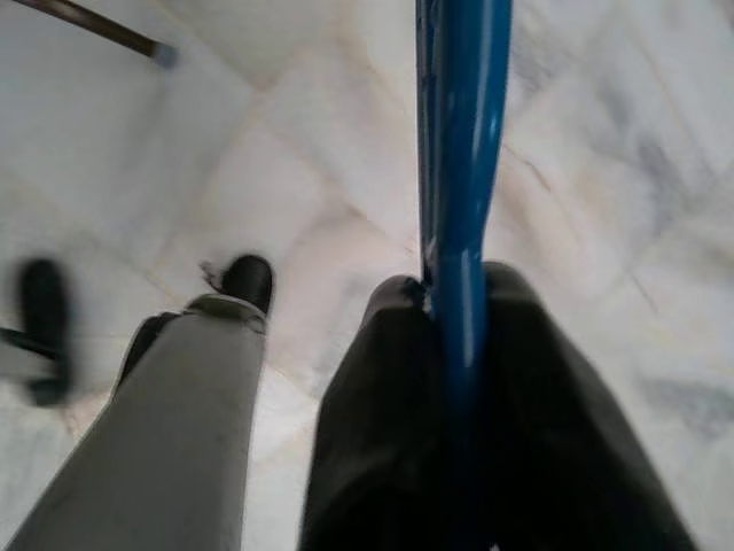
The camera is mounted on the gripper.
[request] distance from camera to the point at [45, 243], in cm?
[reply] About 60.7 cm.
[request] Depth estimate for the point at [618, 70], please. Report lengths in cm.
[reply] About 66.0 cm.
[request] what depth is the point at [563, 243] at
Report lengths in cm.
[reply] About 68.3 cm.
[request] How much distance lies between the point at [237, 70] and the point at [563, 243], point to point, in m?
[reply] About 0.513 m.
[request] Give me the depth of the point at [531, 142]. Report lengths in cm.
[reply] About 65.6 cm.
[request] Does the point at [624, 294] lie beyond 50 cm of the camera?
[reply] Yes.
